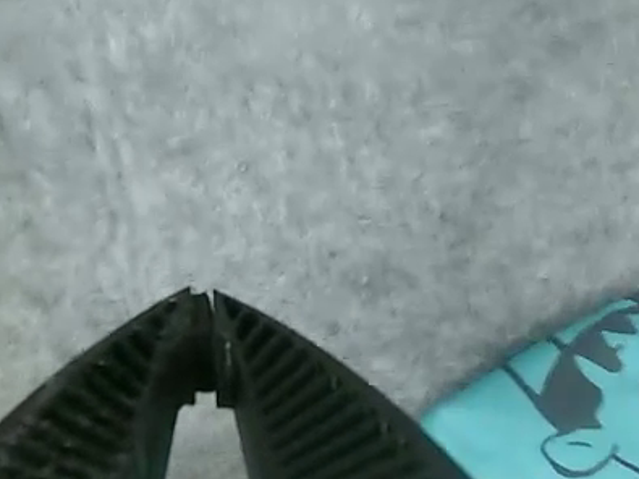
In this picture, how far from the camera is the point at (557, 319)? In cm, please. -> 28.0 cm
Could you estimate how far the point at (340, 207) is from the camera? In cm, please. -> 26.1 cm
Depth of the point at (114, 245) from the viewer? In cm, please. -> 25.6 cm
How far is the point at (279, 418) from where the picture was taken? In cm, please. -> 10.2 cm
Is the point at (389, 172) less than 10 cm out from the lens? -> no
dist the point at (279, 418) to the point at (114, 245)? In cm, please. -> 16.9 cm
